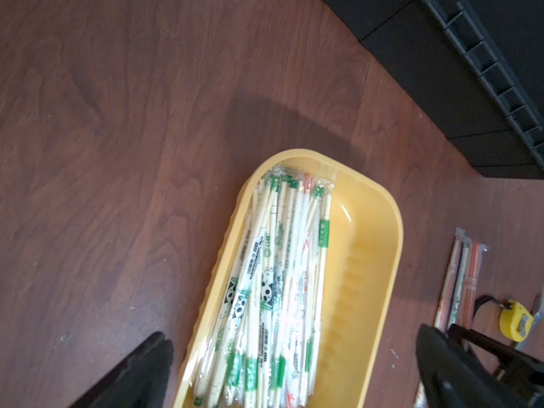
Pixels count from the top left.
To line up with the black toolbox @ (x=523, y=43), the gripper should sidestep right.
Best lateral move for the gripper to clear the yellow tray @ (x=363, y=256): left.
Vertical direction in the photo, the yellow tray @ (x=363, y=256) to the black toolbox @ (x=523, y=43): up.
